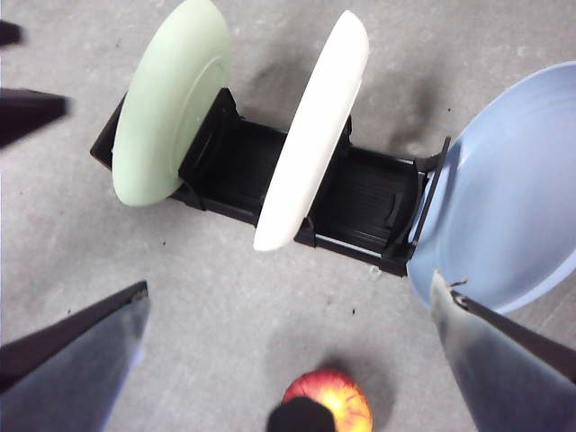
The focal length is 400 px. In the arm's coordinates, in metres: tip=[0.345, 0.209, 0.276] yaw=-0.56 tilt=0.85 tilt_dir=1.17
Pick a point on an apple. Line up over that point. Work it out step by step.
Apple: at (342, 397)
Where the gripper would land: (342, 373)
Gap right in the image ≈ 0.003 m
Gap up in the image ≈ -0.022 m
Image right, in the arm's axes = (cos(yaw), sin(yaw)) = (cos(-0.56), sin(-0.56)) = (0.847, -0.531)
Image up, in the arm's axes = (-sin(yaw), cos(yaw)) = (0.531, 0.847)
Move = gap right * image right + gap up * image up = 0.003 * (0.847, -0.531) + (-0.022) * (0.531, 0.847) = (-0.009, -0.020) m
Target = tip + move = (0.345, 0.209) + (-0.009, -0.020) = (0.336, 0.189) m
Distance to move = sqrt((-0.009)^2 + (-0.020)^2) = 0.022 m
Lined up before moving (within 0.02 m)? 0.022 >= 0.02, so no
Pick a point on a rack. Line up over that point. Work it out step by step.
Rack: at (242, 170)
Where the gripper would land: (342, 373)
Gap right in the image ≈ -0.100 m
Gap up in the image ≈ 0.206 m
Image right, in the arm's axes = (cos(yaw), sin(yaw)) = (cos(-0.56), sin(-0.56)) = (0.847, -0.531)
Image up, in the arm's axes = (-sin(yaw), cos(yaw)) = (0.531, 0.847)
Move = gap right * image right + gap up * image up = -0.100 * (0.847, -0.531) + 0.206 * (0.531, 0.847) = (0.025, 0.228) m
Target = tip + move = (0.345, 0.209) + (0.025, 0.228) = (0.370, 0.437) m
Distance to move = sqrt(0.025^2 + 0.228^2) = 0.229 m
Lined up before moving (within 0.02 m)? 0.229 >= 0.02, so no
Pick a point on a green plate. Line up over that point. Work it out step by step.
Green plate: at (170, 99)
Where the gripper would land: (342, 373)
Gap right in the image ≈ -0.113 m
Gap up in the image ≈ 0.180 m
Image right, in the arm's axes = (cos(yaw), sin(yaw)) = (cos(-0.56), sin(-0.56)) = (0.847, -0.531)
Image up, in the arm's axes = (-sin(yaw), cos(yaw)) = (0.531, 0.847)
Move = gap right * image right + gap up * image up = -0.113 * (0.847, -0.531) + 0.180 * (0.531, 0.847) = (0.000, 0.212) m
Target = tip + move = (0.345, 0.209) + (0.000, 0.212) = (0.345, 0.421) m
Distance to move = sqrt(0.000^2 + 0.212^2) = 0.212 m
Lined up before moving (within 0.02 m)? 0.212 >= 0.02, so no
